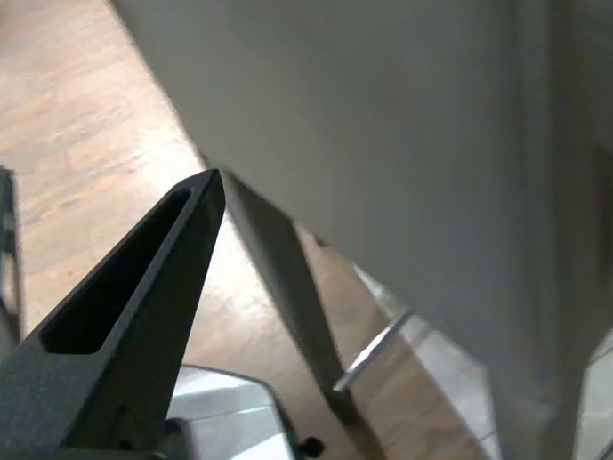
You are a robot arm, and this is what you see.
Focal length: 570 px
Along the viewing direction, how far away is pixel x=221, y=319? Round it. Around 103 centimeters.
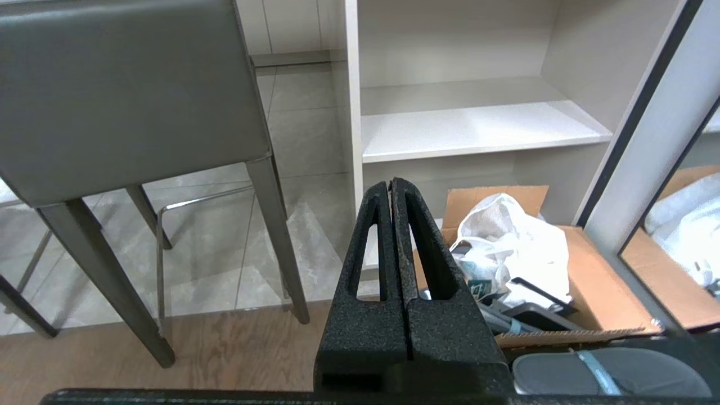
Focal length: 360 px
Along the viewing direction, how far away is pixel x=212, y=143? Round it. Around 57 centimeters.
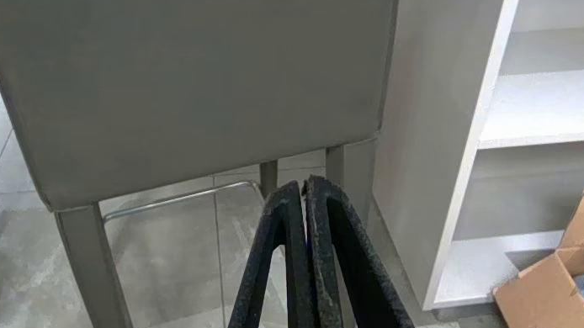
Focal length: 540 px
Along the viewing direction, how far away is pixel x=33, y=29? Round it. Around 42 centimeters.
